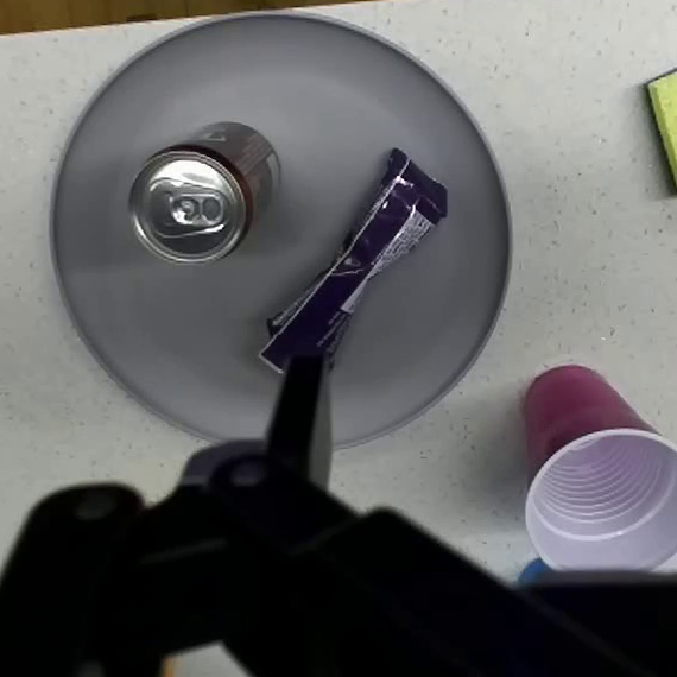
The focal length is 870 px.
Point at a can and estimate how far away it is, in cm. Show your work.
Location: (209, 179)
Edges: (178, 142), (235, 246)
Apparent size = sqrt((235 - 178)**2 + (246 - 142)**2) = 119 px
Actual size ~ 5.3 cm
Distance = focal length * actual size / apparent size = 870 * 5.3 / 119 = 38.7 cm
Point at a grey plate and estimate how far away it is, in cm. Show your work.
Location: (293, 75)
Edges: (52, 217), (510, 239)
Apparent size = sqrt((510 - 52)**2 + (239 - 217)**2) = 459 px
Actual size ~ 26.3 cm
Distance = focal length * actual size / apparent size = 870 * 26.3 / 459 = 49.8 cm
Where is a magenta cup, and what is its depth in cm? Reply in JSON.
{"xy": [615, 485], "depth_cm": 50.3}
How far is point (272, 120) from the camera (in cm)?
48.9
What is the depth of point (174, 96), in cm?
48.1
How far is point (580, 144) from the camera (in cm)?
49.8
